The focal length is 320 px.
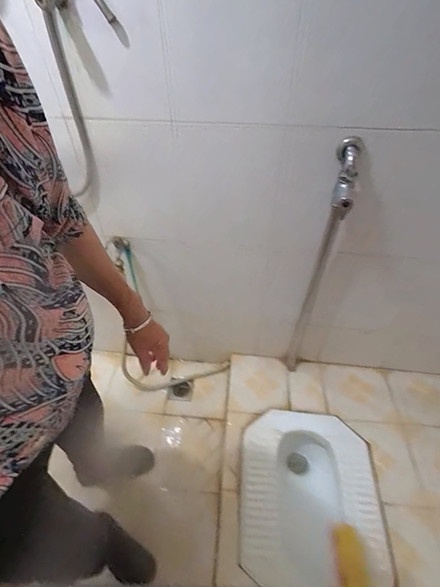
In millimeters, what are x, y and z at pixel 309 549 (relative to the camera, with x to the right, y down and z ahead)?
(256, 731, 901)

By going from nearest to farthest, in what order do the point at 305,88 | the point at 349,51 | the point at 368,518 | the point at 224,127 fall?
the point at 349,51, the point at 305,88, the point at 224,127, the point at 368,518

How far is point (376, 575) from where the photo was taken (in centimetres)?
90.0

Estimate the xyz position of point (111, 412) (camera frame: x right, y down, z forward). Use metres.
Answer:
(-0.434, 0.475, 1.256)

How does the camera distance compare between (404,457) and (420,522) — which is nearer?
(420,522)

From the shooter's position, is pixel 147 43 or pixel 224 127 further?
pixel 224 127

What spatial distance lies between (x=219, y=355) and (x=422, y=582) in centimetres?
92.7

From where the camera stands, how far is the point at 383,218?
0.80 meters

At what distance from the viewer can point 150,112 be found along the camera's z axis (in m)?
0.69

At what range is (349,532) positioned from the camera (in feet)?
3.02

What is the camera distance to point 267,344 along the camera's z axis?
129.7 centimetres

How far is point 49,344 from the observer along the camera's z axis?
0.23m

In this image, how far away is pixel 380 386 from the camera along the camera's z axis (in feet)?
4.41

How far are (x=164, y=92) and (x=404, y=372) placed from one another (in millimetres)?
1473

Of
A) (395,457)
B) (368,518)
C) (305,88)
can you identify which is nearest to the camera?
(305,88)

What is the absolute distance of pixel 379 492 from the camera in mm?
1066

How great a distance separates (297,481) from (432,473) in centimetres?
47.7

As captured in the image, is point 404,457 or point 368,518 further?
point 404,457

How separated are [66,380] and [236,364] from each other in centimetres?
110.1

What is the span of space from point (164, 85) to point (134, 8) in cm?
12.2

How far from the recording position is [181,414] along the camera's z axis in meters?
1.26

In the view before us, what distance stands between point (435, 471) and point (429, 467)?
24 mm

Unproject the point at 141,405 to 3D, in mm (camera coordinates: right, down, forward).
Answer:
(-319, 459, 1280)
